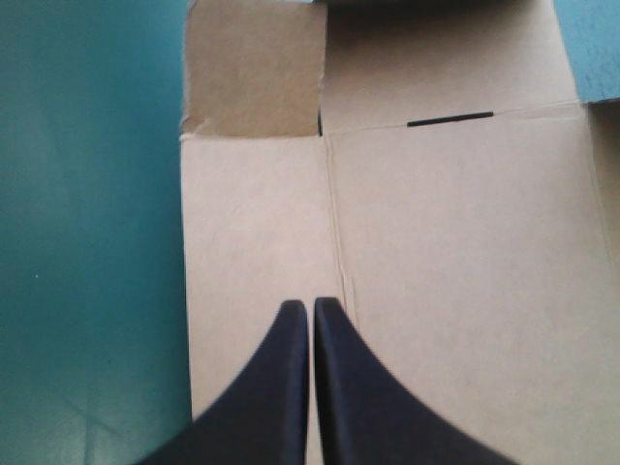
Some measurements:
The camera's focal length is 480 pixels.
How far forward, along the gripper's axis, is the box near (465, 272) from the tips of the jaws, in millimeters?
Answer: 198 millimeters.
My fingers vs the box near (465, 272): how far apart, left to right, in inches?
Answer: Right: 4.4 inches.
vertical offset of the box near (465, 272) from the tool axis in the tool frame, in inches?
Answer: Down: 3.5 inches.
